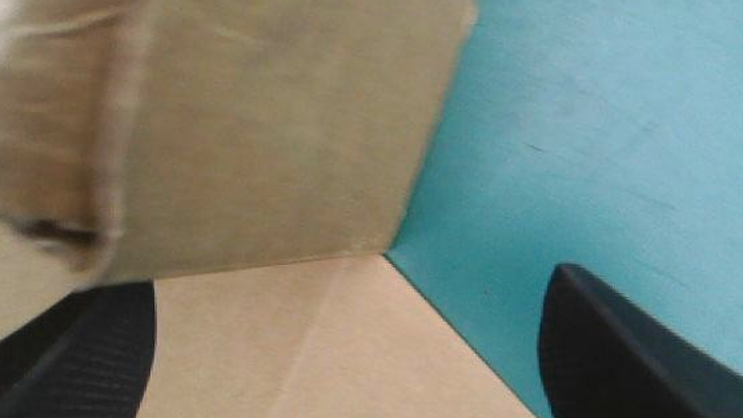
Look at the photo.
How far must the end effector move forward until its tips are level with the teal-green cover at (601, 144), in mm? 115
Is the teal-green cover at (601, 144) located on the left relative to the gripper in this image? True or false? false
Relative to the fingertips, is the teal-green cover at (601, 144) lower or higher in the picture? higher
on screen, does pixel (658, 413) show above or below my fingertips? below
